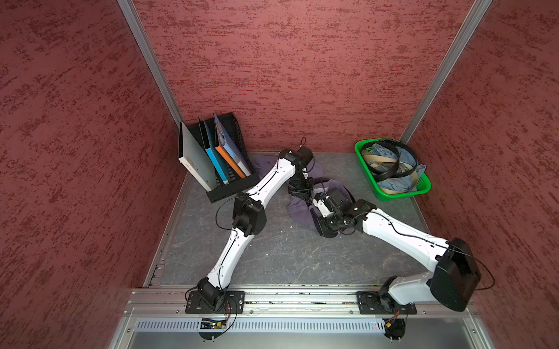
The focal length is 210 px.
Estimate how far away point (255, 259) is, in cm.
85.2
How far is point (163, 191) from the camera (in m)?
0.958
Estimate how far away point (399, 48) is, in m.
0.825
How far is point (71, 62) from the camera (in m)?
0.550
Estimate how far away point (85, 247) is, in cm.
59.3
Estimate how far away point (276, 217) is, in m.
0.971
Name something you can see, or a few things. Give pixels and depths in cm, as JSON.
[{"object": "blue denim jeans", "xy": [401, 162], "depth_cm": 103.3}, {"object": "green plastic basket", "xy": [392, 170], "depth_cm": 97.7}, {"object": "tan woven belt", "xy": [368, 155], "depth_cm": 114.3}, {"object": "blue white folder", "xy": [232, 145], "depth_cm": 110.0}, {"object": "black perforated file rack", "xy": [227, 162], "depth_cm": 91.4}, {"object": "cyan folder", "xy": [209, 145], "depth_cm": 82.2}]
